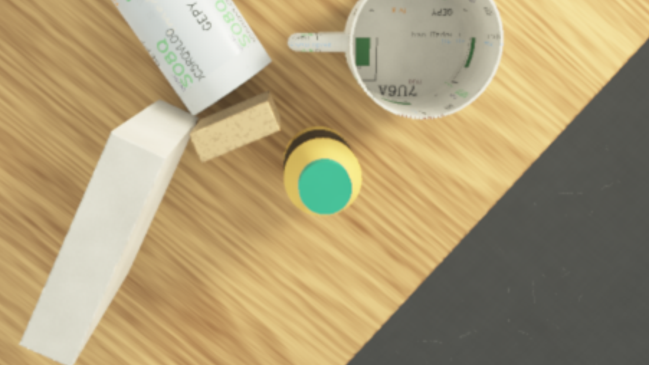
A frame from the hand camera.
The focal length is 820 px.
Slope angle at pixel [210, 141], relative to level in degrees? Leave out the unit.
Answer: 0
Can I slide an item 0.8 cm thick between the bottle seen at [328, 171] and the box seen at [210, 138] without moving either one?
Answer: Yes
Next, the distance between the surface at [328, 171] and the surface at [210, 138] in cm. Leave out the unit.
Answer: 7.1
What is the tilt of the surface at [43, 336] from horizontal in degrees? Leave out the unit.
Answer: 0
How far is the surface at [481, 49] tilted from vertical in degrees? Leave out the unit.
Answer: 2
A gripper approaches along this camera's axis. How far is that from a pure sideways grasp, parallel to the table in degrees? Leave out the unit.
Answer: 78
